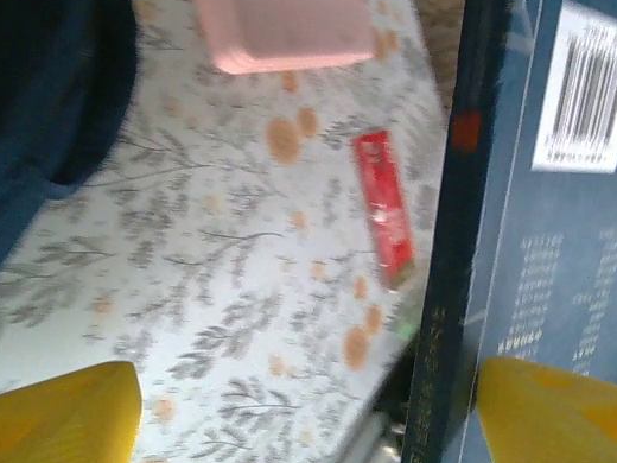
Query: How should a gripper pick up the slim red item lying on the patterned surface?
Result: Grip it gently across its narrow width
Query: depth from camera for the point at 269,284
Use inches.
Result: Roughly 13.9 inches
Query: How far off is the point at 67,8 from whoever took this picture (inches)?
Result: Roughly 6.3 inches
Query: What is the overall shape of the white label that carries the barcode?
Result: Rectangular
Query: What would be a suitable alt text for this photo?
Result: A gripper's yellow fingers hover over a floral-patterned surface with a few items on it.
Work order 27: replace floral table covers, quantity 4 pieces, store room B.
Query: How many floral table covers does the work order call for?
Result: 4 pieces
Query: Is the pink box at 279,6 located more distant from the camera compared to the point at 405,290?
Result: No
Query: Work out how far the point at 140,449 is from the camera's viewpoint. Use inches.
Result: Roughly 10.4 inches
